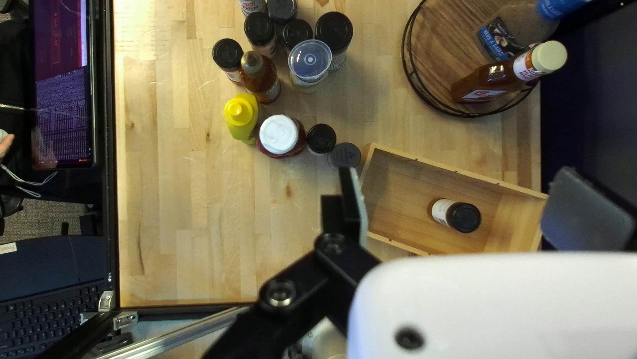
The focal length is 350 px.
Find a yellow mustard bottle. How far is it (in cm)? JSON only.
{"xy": [242, 106], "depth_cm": 47.3}
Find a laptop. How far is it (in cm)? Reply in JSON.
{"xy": [54, 282], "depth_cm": 81.5}
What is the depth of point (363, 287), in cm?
8.8
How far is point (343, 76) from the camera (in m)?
0.626
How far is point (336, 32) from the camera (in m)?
0.499
